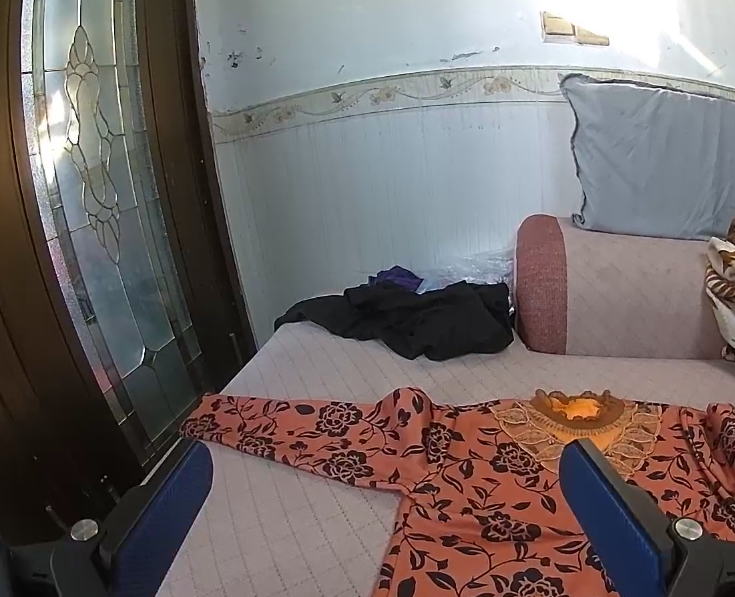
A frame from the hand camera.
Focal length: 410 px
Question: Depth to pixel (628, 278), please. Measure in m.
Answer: 0.709 metres

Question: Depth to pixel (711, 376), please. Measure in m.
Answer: 0.573 metres

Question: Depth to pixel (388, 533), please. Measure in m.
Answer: 0.422 metres

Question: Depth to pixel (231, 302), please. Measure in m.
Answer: 1.260 metres

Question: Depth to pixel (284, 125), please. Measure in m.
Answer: 1.118 metres

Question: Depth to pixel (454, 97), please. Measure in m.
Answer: 0.944 metres

